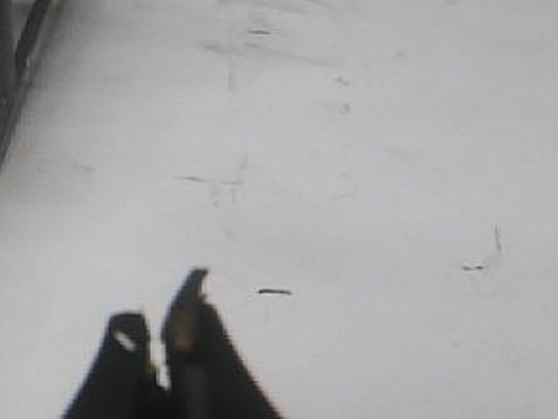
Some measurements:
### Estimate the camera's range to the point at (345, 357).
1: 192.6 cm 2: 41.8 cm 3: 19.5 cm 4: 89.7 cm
2: 41.8 cm

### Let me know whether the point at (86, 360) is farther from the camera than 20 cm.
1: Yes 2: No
1: Yes

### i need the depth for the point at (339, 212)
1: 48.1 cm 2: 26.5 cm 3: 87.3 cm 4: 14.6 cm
1: 48.1 cm

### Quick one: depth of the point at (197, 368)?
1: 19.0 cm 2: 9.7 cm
2: 9.7 cm

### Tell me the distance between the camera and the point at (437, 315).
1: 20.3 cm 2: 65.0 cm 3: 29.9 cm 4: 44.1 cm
4: 44.1 cm

